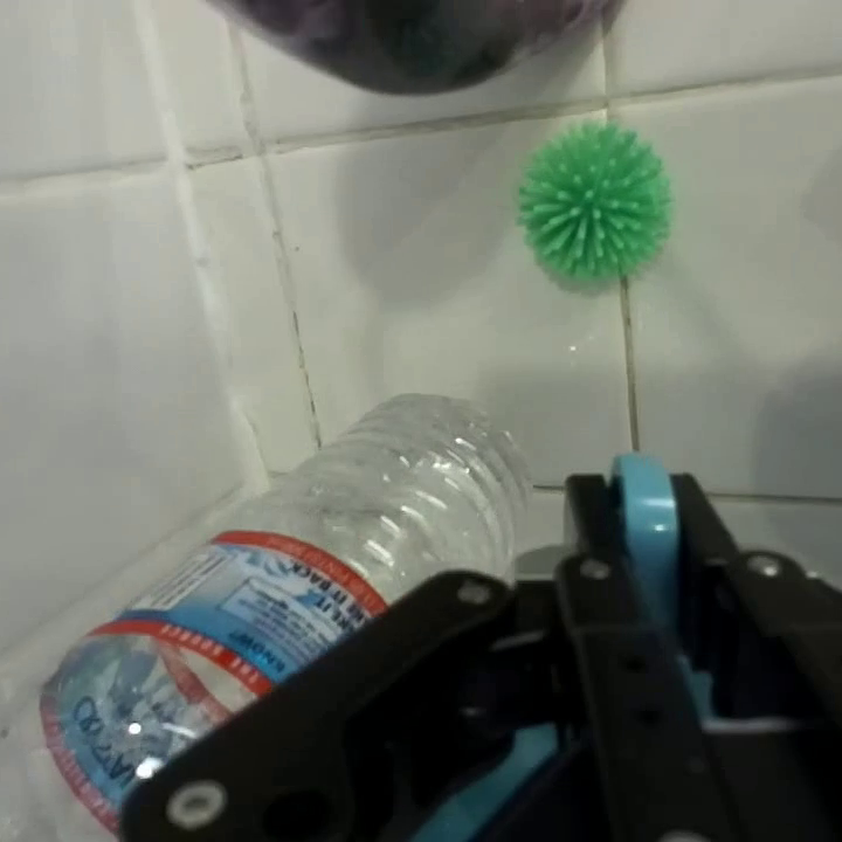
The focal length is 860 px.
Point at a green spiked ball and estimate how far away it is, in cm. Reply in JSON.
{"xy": [593, 201], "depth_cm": 20.7}
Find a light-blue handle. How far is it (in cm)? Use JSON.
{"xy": [651, 543], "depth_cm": 15.0}
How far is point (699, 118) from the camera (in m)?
0.220
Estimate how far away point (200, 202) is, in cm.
28.4
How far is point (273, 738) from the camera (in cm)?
9.2
